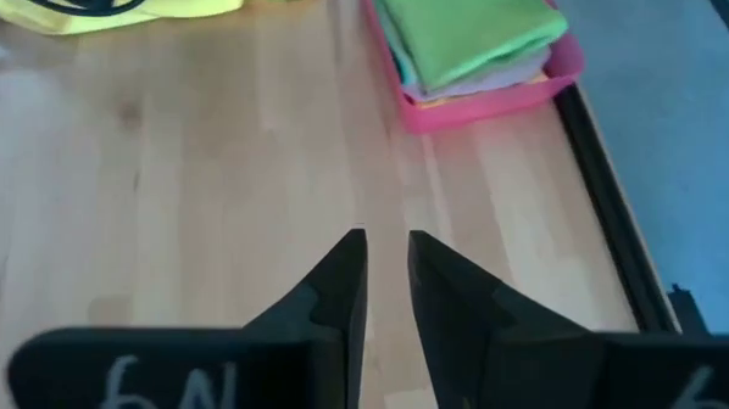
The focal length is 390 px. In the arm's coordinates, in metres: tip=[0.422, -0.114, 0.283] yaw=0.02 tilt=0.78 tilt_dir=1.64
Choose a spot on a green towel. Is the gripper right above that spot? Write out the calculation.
Green towel: pixel (476, 20)
Spot straight below the gripper: (369, 331)
Error right in the image ≈ 0.119 m
Error up in the image ≈ 0.303 m
Image right, in the arm's axes = (cos(yaw), sin(yaw)) = (cos(0.02), sin(0.02)) = (1.000, 0.020)
Image up, in the arm's axes = (-sin(yaw), cos(yaw)) = (-0.020, 1.000)
Move = error right * image right + error up * image up = 0.119 * (1.000, 0.020) + 0.303 * (-0.020, 1.000) = (0.113, 0.305) m
Goal = tip + move = (0.422, -0.114) + (0.113, 0.305) = (0.535, 0.191) m
Distance to move = sqrt(0.113^2 + 0.305^2) = 0.325 m
Lined up (within 0.02 m)? 0.325 >= 0.02, so no
